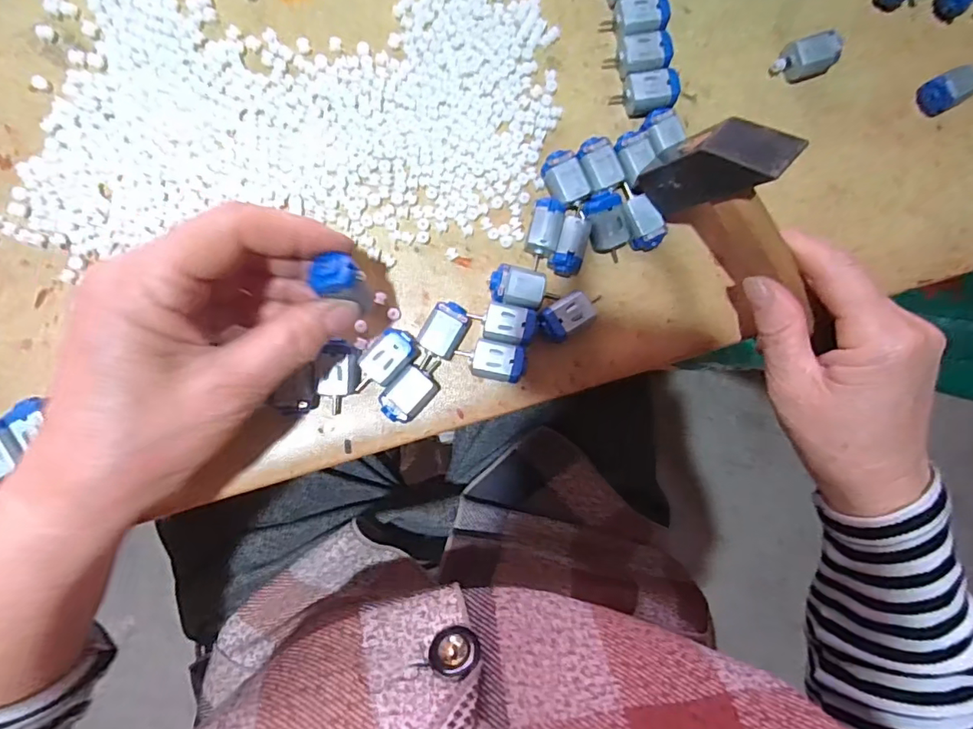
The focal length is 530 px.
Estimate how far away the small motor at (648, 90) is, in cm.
28.1
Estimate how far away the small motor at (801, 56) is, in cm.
29.4
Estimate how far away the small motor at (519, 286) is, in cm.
27.2
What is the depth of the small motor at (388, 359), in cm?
26.3
